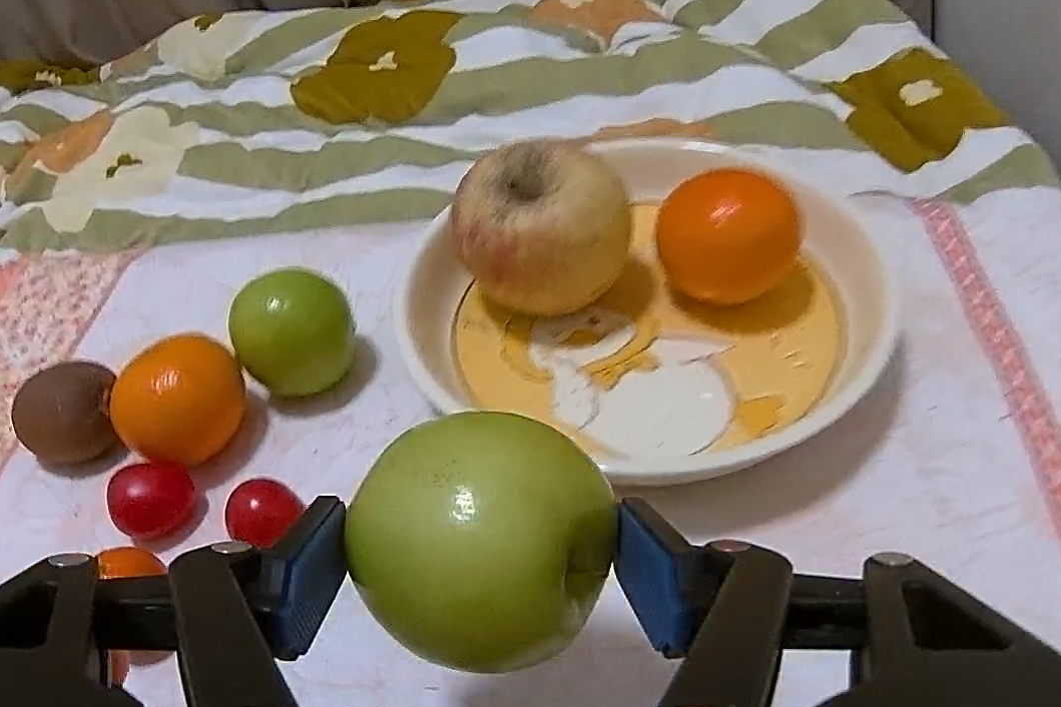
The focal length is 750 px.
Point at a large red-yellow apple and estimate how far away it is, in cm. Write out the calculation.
Location: (539, 213)
Edge pixels: (450, 229), (630, 229)
Apparent span = 630 − 450 = 180 px
Real span ≈ 6.9 cm
Distance = focal length × real span ÷ apparent span = 750 × 6.9 ÷ 180 = 28.8 cm
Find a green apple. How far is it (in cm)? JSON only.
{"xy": [483, 525], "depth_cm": 11.5}
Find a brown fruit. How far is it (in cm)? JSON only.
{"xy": [60, 408], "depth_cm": 29.0}
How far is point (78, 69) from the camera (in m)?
1.451
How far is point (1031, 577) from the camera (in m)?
0.186
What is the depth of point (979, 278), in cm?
28.3
